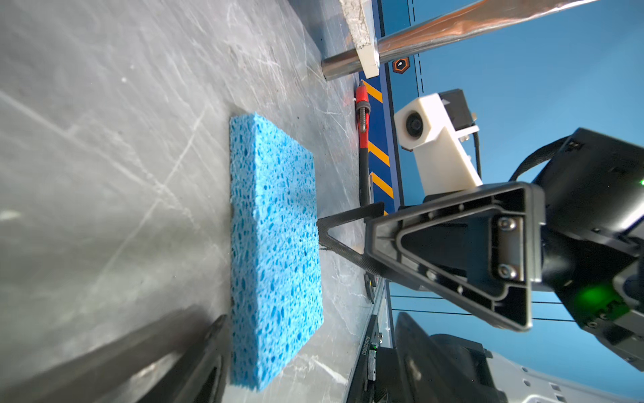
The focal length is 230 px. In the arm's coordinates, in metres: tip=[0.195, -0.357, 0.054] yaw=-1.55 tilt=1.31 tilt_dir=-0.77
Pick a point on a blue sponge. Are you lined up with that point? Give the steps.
Blue sponge: pixel (276, 280)
Spot straight below the gripper: (265, 321)
Error right in the image ≈ 0.007 m
Error up in the image ≈ 0.017 m
Image right, in the arm's axes = (cos(yaw), sin(yaw)) = (cos(-1.55), sin(-1.55)) = (0.021, -1.000)
Image up, in the arm's axes = (-sin(yaw), cos(yaw)) = (1.000, 0.021)
Move = error right × image right + error up × image up = 0.007 × (0.021, -1.000) + 0.017 × (1.000, 0.021) = (0.017, -0.007) m
Goal = tip + move = (0.195, -0.357) + (0.017, -0.007) = (0.212, -0.364) m
Distance to move = √(0.017² + (-0.007)²) = 0.018 m
Lined up (within 0.02 m)? 0.018 < 0.02, so yes
